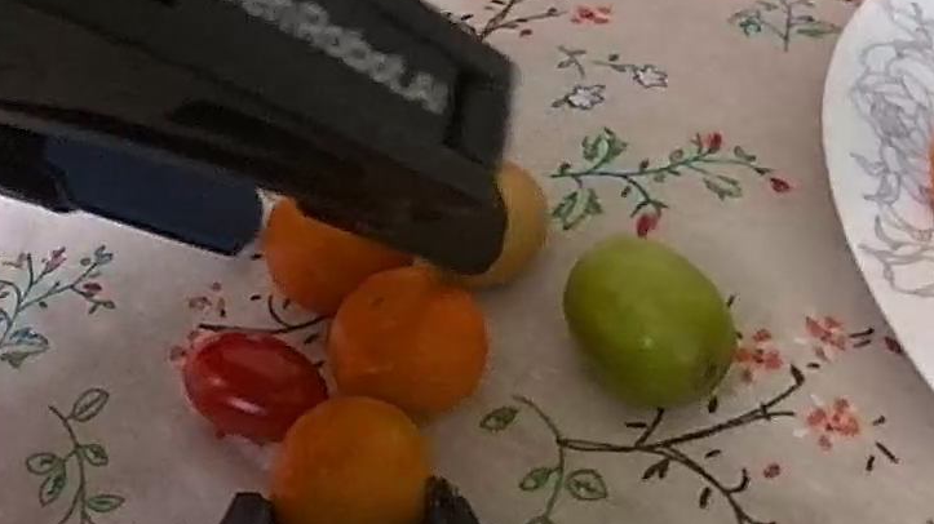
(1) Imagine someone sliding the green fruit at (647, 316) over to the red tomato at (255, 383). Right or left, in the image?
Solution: left
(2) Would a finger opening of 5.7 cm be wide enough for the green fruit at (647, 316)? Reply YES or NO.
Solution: YES
